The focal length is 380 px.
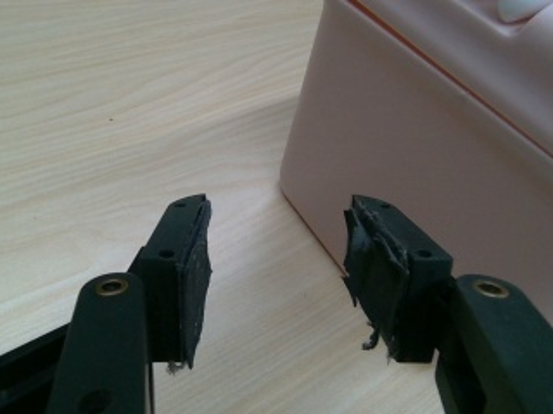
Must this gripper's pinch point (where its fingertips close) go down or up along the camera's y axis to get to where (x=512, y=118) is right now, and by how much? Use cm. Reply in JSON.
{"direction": "up", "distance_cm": 3.3}

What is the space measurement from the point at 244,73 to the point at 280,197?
134mm

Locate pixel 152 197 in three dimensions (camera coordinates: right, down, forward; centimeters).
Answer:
(-7.7, -0.6, 22.7)

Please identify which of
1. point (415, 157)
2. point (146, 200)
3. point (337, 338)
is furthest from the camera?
point (146, 200)

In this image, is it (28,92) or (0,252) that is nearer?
(0,252)

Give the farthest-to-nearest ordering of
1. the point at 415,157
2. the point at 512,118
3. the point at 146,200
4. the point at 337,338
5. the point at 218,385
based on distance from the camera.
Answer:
the point at 146,200 → the point at 337,338 → the point at 218,385 → the point at 415,157 → the point at 512,118

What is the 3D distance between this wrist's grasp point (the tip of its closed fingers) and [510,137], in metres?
0.074

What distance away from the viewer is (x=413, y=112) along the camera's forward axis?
0.462ft

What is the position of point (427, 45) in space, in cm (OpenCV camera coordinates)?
(4.9, -5.2, 12.5)

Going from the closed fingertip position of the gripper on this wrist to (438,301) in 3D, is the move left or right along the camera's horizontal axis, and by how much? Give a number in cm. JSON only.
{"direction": "right", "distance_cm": 3.1}

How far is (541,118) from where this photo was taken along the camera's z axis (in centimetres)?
10.7

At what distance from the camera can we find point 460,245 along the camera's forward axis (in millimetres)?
146

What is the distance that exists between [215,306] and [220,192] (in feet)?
0.250

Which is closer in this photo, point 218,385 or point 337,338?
point 218,385

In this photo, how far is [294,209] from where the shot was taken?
244 mm

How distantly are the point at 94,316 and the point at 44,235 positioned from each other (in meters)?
0.171

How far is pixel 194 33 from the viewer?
0.342m

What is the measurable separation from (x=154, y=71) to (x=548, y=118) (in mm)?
273

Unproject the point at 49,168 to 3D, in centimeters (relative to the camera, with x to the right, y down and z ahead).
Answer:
(-14.3, -2.5, 22.5)

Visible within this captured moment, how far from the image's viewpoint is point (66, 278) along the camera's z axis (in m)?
0.188

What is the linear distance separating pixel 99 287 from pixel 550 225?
0.408 feet

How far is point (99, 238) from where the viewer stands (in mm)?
204

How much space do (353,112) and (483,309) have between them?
4.63 inches

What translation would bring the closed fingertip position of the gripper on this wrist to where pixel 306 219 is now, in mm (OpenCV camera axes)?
(18, 0, 120)

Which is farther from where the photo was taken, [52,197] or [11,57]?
[11,57]

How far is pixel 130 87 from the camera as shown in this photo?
283mm

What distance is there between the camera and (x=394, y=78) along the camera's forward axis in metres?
0.142
